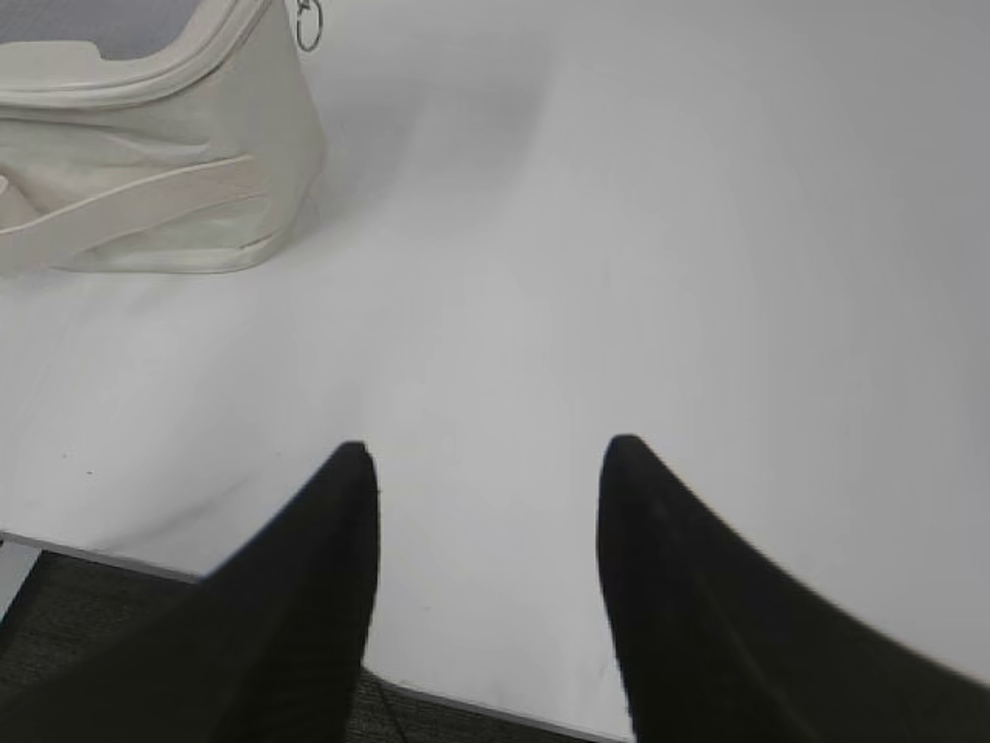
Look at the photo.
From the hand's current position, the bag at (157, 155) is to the left.
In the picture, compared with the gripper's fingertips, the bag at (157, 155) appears higher.
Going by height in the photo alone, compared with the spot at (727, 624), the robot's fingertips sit higher.
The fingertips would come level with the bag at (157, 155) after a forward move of 30 centimeters.
